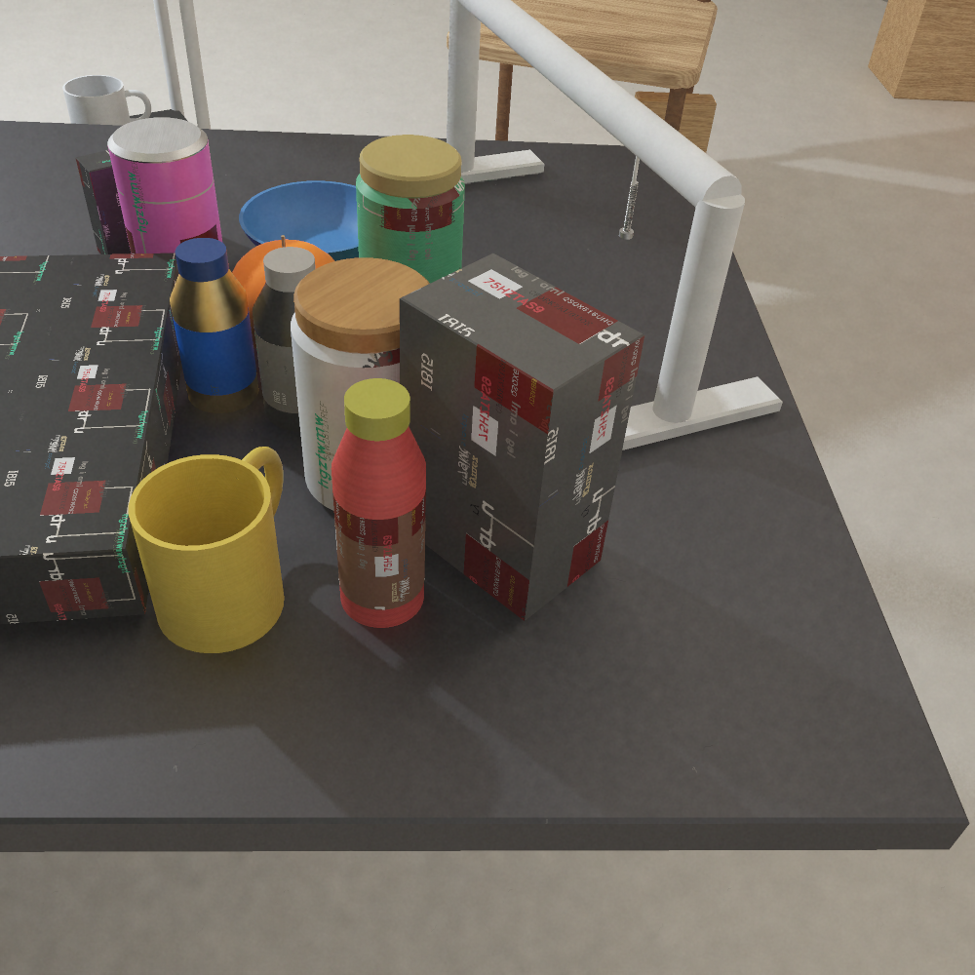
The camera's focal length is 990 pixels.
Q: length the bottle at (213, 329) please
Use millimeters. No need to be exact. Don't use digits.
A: One hundred thirteen millimetres
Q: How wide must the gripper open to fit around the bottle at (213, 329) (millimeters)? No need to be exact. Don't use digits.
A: Forty-five millimetres
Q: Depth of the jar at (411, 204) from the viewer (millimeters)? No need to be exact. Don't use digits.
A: Six hundred fifty-four millimetres
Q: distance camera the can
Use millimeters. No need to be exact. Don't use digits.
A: Six hundred sixty-five millimetres
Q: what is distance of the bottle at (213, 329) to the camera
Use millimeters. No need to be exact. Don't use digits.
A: Six hundred seven millimetres
